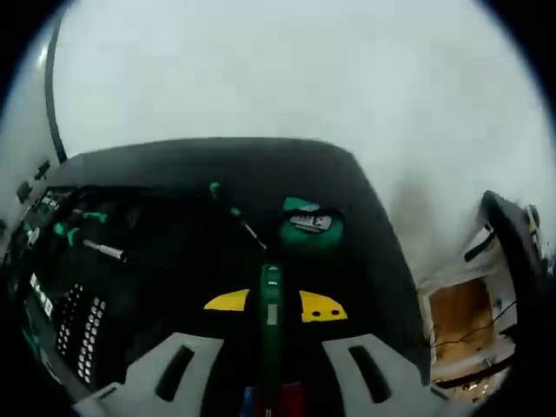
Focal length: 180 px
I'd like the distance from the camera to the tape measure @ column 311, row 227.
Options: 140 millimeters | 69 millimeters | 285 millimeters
140 millimeters
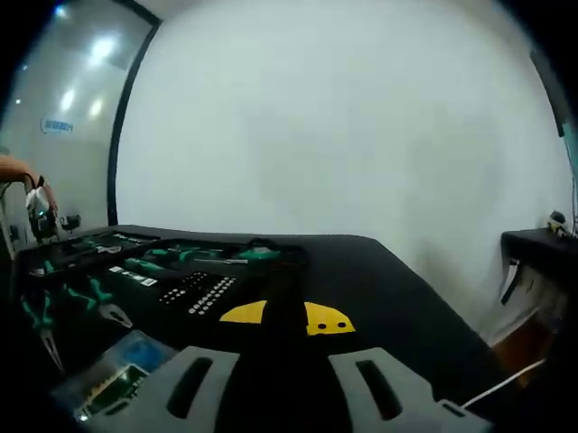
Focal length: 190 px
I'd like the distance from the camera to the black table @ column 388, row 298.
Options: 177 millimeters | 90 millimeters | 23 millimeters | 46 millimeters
177 millimeters
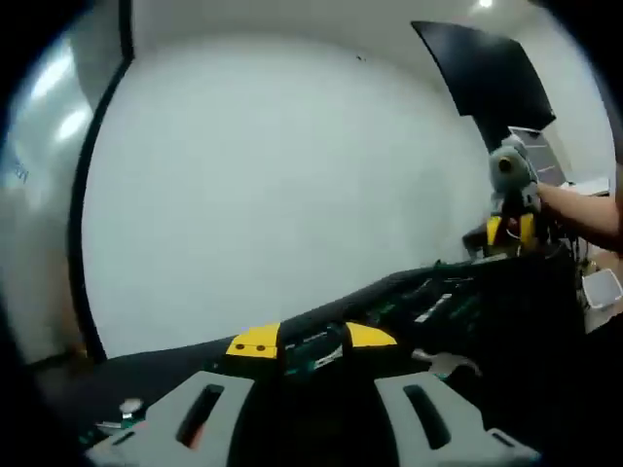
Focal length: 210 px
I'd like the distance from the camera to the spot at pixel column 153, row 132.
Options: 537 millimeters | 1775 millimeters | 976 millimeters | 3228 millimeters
537 millimeters
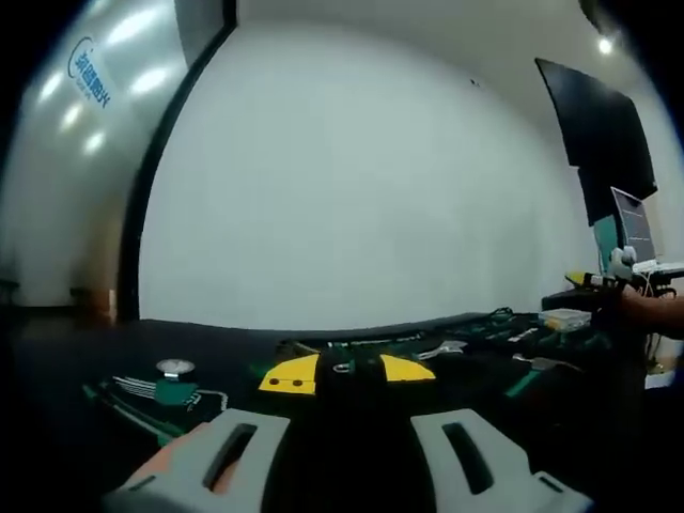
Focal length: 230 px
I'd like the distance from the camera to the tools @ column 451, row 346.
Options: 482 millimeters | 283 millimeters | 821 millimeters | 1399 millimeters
283 millimeters
